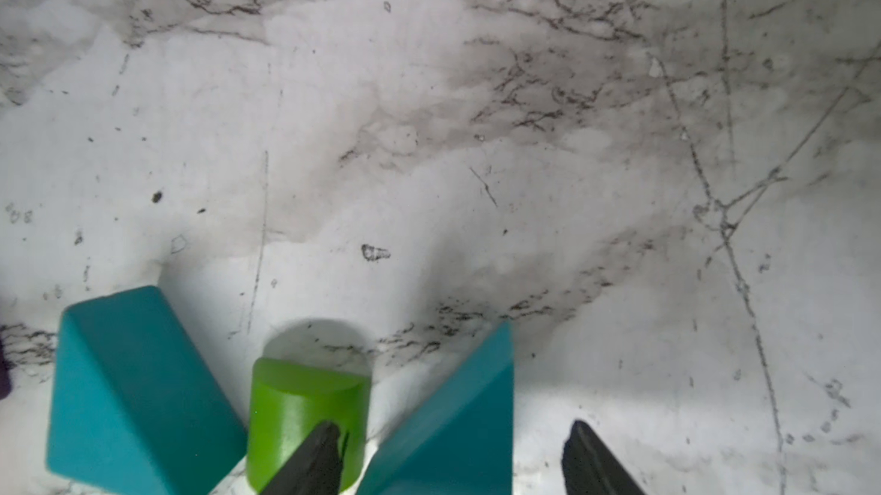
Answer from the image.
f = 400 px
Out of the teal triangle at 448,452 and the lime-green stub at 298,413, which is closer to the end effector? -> teal triangle
